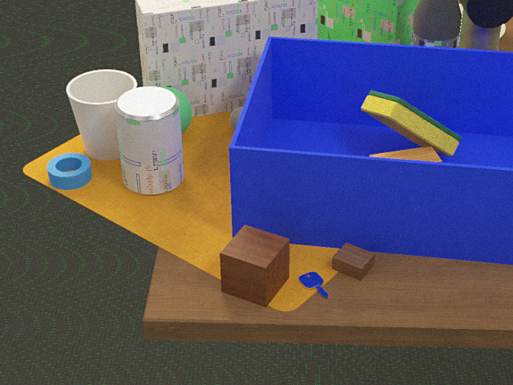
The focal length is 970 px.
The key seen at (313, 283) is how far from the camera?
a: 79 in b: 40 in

b

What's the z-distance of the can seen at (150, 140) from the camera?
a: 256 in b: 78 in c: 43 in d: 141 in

c

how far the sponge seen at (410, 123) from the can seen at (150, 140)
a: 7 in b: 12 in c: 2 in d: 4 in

b

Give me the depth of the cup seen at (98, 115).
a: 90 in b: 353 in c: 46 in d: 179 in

c

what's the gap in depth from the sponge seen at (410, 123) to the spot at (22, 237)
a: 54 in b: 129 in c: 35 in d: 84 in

a

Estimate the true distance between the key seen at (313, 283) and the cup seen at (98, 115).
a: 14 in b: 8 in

a

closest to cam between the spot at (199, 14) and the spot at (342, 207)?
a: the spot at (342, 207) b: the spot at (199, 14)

a

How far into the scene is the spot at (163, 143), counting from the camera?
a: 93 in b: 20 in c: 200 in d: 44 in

d

